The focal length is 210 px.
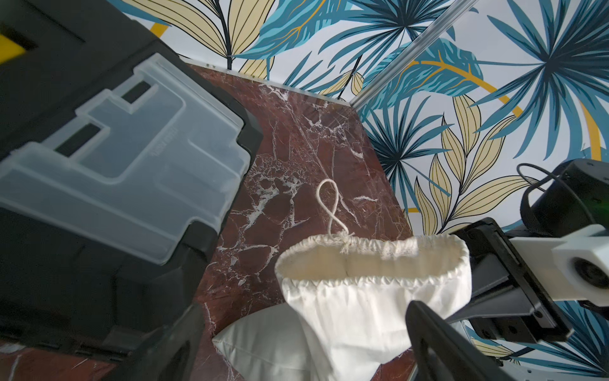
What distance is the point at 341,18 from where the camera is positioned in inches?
20.20

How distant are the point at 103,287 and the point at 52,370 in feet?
0.605

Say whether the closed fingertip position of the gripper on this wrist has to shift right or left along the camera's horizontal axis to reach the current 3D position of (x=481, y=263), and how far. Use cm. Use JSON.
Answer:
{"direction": "right", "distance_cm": 15.5}

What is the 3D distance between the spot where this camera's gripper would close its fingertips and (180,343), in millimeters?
49

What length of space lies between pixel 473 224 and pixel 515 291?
0.059 m

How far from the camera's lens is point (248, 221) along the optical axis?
0.364 m

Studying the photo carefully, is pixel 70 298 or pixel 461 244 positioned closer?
pixel 70 298

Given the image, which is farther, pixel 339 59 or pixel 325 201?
pixel 339 59

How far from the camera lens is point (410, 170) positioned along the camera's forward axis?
77.1 cm

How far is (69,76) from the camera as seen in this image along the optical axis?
4.91 inches

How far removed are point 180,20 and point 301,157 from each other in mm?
330

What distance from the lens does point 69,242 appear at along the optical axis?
0.099 metres

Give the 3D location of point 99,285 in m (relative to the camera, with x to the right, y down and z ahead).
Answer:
(-0.099, 0.043, 0.103)

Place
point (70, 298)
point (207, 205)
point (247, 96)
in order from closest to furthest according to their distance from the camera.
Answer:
point (70, 298), point (207, 205), point (247, 96)

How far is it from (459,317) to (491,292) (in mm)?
35

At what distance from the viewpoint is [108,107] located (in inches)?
5.12

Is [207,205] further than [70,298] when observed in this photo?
Yes

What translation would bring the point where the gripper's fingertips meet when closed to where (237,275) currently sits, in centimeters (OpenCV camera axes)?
(-10.0, 7.0, 22.4)

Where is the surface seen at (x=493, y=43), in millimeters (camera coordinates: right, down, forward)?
(515, -373, 582)

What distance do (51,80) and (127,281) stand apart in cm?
11.3

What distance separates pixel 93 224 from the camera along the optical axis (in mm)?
106

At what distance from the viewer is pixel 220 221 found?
0.152 m

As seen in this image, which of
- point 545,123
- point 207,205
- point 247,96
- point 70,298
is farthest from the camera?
point 545,123

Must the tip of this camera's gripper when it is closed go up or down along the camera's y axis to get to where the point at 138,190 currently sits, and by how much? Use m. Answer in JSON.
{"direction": "up", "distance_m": 0.050}

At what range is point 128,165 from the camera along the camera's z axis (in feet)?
0.408

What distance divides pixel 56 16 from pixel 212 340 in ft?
1.020

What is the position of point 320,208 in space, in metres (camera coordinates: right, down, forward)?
(0.037, 0.040, 0.490)
